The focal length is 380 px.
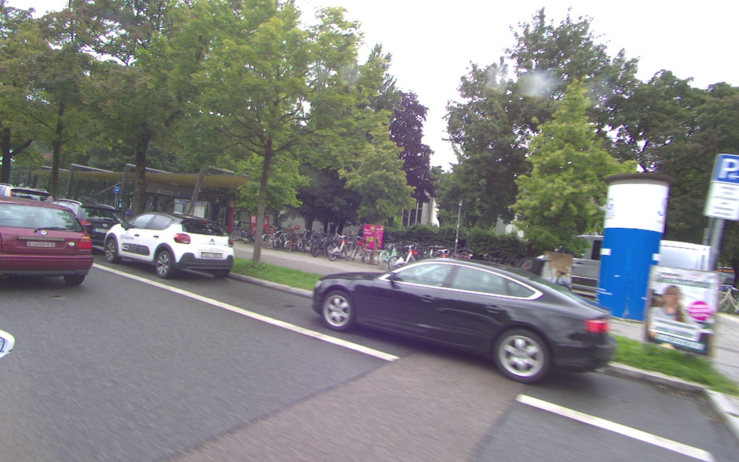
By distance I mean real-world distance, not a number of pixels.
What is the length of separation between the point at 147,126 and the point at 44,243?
11591mm

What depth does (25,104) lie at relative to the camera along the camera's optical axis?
16826mm

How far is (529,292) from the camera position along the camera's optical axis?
491cm

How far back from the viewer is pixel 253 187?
65.2 feet

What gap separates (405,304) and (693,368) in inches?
173

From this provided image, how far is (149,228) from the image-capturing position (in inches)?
368

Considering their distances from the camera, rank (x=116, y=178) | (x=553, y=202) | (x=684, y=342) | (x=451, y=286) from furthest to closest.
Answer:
(x=116, y=178), (x=553, y=202), (x=684, y=342), (x=451, y=286)

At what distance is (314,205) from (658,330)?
81.7ft

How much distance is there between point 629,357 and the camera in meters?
6.13

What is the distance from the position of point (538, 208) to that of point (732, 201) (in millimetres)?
6958

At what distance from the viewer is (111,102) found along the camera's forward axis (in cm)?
1173

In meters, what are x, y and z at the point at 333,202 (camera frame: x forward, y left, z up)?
(28.44, 2.82, 2.79)

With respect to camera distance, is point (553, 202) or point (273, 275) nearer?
point (273, 275)

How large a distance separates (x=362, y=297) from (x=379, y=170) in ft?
36.5

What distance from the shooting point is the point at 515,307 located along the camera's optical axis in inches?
188

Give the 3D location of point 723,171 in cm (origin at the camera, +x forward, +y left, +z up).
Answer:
(586, -543, 104)

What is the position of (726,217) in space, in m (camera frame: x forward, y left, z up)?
(5.85, -5.47, 0.35)

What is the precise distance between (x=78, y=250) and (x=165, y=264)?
9.39 ft

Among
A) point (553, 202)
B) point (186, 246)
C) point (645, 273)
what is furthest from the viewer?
point (553, 202)

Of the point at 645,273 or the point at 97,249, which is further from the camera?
the point at 645,273

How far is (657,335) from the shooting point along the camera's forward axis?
20.0 feet

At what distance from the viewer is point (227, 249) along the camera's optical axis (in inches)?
377

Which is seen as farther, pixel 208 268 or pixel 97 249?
pixel 208 268
